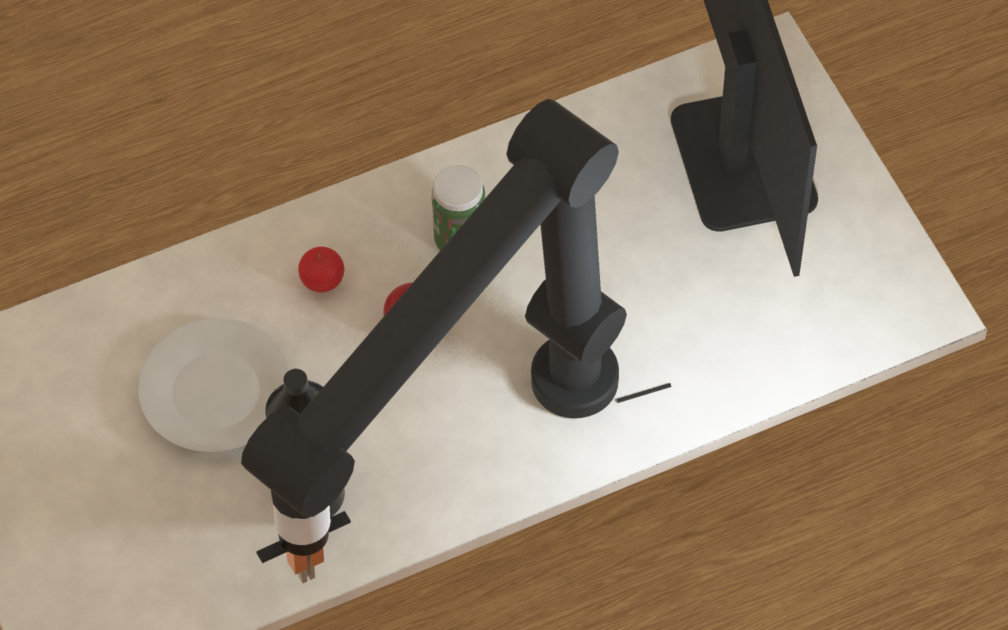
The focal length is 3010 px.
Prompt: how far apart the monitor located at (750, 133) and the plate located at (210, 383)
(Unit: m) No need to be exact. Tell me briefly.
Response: ~0.8 m

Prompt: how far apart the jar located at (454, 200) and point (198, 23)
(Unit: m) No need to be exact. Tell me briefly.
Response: ~1.6 m

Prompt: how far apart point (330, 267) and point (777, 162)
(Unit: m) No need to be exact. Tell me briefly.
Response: ~0.6 m

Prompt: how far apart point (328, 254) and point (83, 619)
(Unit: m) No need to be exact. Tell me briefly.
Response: ~0.6 m

